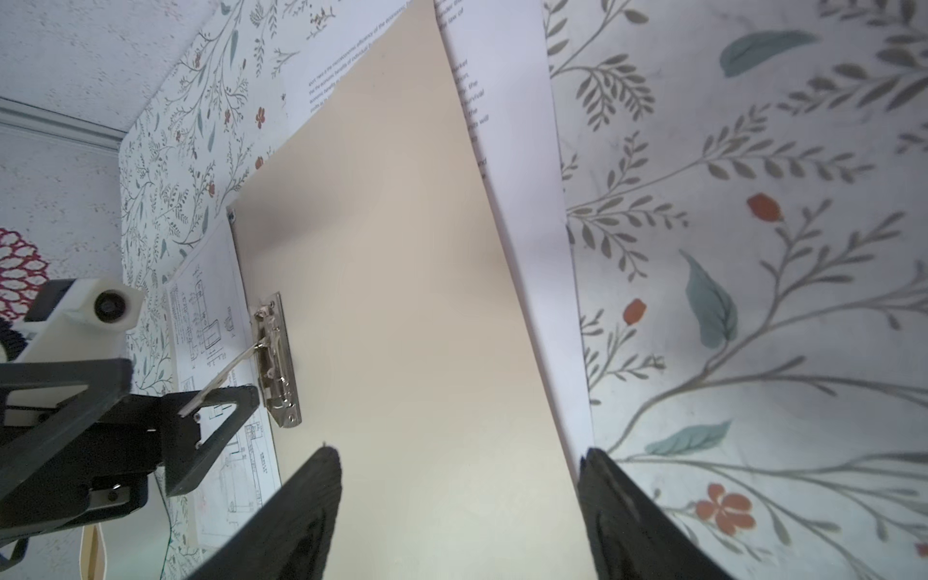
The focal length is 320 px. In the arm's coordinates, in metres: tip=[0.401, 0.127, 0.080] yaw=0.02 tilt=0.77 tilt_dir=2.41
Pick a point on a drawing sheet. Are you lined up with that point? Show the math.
Drawing sheet: at (210, 333)
Going straight down, the gripper lands at: (539, 403)
Gap right in the picture ≈ -0.369 m
Gap up in the picture ≈ 0.006 m
Picture right, in the arm's axes = (cos(yaw), sin(yaw)) = (cos(0.02), sin(0.02)) = (1.000, 0.020)
Picture up, in the arm's axes = (-sin(yaw), cos(yaw)) = (-0.020, 1.000)
Move = gap right · picture right + gap up · picture up = -0.369 · (1.000, 0.020) + 0.006 · (-0.020, 1.000) = (-0.369, -0.001) m
Target = tip + move = (0.401, 0.127) + (-0.369, -0.001) = (0.032, 0.126) m
Distance to move = √((-0.369)² + (-0.001)²) = 0.369 m
Lined up (within 0.02 m)? 0.369 ≥ 0.02, so no
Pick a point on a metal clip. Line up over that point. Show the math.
Metal clip: at (268, 349)
Going straight down, the gripper lands at: (539, 403)
Gap right in the picture ≈ -0.237 m
Gap up in the picture ≈ 0.002 m
Picture right, in the arm's axes = (cos(yaw), sin(yaw)) = (cos(0.02), sin(0.02)) = (1.000, 0.020)
Picture up, in the arm's axes = (-sin(yaw), cos(yaw)) = (-0.020, 1.000)
Move = gap right · picture right + gap up · picture up = -0.237 · (1.000, 0.020) + 0.002 · (-0.020, 1.000) = (-0.237, -0.003) m
Target = tip + move = (0.401, 0.127) + (-0.237, -0.003) = (0.164, 0.124) m
Distance to move = √((-0.237)² + (-0.003)²) = 0.237 m
Lined up before moving (within 0.02 m)? 0.237 ≥ 0.02, so no
